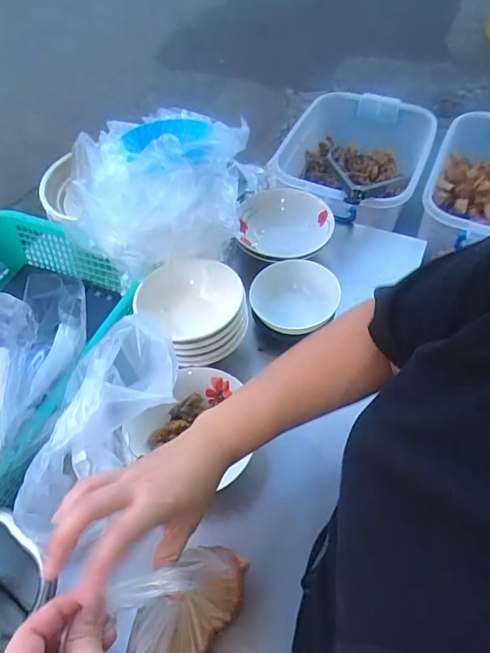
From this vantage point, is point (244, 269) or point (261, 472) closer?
point (261, 472)

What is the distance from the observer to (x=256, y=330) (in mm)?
592

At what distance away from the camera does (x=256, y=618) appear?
1.419 ft

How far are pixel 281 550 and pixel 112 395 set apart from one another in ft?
0.849

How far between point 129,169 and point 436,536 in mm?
420

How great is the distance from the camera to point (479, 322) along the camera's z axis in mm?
239

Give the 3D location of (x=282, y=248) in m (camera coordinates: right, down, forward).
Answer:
(0.058, -0.119, 0.674)

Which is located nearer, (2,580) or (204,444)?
(204,444)

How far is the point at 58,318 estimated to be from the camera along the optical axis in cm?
47.8

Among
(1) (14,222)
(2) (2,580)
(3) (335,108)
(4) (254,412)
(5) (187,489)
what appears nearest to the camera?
(5) (187,489)

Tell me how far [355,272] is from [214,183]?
11.35 inches

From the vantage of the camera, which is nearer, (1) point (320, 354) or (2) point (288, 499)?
(1) point (320, 354)

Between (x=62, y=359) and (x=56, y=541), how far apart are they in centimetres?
20.0

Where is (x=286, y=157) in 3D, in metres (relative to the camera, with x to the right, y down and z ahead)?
(0.082, -0.333, 0.871)

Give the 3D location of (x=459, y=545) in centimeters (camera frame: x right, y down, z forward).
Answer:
(9.5, 9.7, 19.6)

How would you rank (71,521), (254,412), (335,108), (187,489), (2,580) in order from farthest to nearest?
(335,108)
(2,580)
(254,412)
(187,489)
(71,521)

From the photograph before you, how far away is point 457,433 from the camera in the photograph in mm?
223

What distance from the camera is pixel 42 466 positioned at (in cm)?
32.6

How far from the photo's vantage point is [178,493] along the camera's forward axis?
311 mm

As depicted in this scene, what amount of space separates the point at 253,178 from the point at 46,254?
13.43 inches

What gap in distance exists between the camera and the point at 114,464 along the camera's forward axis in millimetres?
376

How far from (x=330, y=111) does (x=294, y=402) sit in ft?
2.442

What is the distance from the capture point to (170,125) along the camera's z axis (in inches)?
22.75
